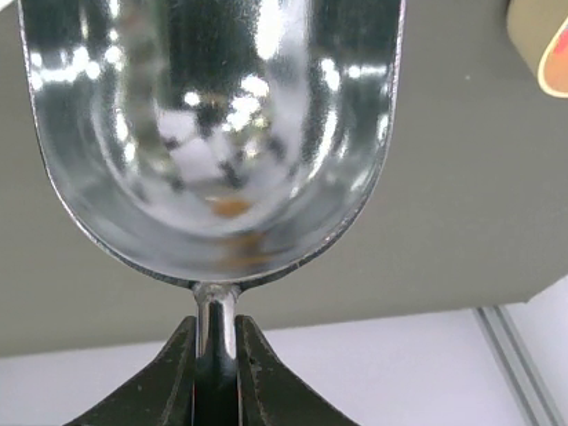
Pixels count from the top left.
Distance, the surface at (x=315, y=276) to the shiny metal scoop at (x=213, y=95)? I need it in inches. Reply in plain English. About 16.1 inches apart.
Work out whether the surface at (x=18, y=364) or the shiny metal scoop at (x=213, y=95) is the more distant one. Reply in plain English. The surface at (x=18, y=364) is further away.
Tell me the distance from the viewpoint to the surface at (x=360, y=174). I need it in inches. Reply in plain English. Roughly 4.2 inches.
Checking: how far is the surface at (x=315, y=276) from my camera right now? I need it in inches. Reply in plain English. 19.6 inches or so.
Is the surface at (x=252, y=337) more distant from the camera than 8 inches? no
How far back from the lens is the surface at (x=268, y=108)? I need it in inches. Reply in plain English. 3.9 inches from the camera.
